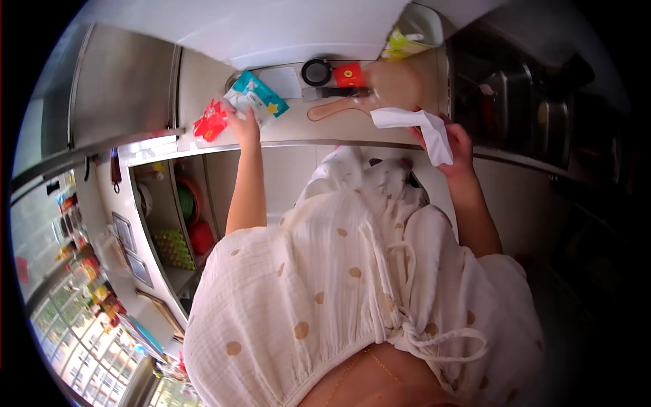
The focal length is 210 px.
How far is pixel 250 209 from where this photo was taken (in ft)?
1.18

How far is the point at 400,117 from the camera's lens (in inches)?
11.20

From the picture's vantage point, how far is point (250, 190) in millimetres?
364

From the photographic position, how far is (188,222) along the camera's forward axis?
1.09m

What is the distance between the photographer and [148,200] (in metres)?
0.84

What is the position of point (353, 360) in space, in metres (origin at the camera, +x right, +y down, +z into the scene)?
(0.018, 0.116, 0.128)

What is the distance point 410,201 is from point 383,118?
180 millimetres

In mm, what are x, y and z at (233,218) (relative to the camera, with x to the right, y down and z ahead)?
(-175, 18, 351)

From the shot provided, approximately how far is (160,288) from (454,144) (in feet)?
4.09

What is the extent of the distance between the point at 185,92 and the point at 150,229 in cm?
94.0

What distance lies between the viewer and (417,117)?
0.869 feet

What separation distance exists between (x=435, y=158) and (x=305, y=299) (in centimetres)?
27.5

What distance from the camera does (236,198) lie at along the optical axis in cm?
36.3

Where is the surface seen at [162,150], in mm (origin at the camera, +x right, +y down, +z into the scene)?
(-872, -304, 788)

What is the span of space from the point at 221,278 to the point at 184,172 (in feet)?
3.88

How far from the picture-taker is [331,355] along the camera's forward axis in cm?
12.8

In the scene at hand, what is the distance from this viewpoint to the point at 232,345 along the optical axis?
13.3 centimetres
